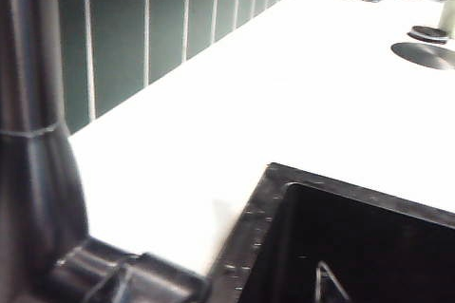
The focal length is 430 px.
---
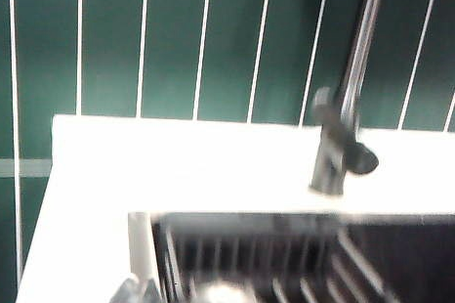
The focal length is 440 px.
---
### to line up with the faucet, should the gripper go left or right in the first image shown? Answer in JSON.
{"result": "left"}

